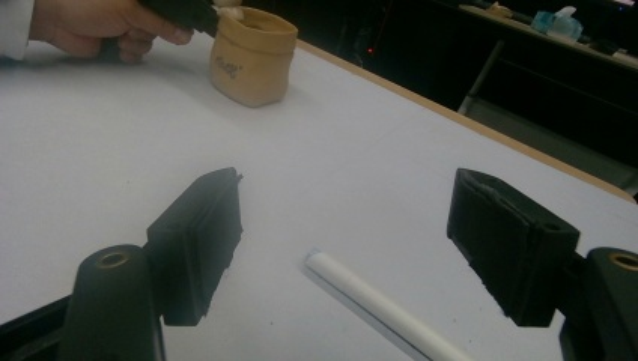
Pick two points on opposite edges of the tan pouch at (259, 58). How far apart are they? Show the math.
True size ≈ 7.4 cm
Opposite edges: (213, 49), (290, 65)
Size in the image = √((290 − 213)² + (65 − 49)²) = 79 px
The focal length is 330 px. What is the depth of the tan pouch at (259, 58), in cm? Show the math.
Depth = focal length × true size ÷ size in the image = 330 × 7.4 ÷ 79 = 30.9 cm
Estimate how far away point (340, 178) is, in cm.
27.4
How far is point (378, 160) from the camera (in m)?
0.31
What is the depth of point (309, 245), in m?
0.21
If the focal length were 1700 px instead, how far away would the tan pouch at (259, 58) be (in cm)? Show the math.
Depth = focal length × true size ÷ size in the image = 1700 × 7.4 ÷ 79 = 159.2 cm
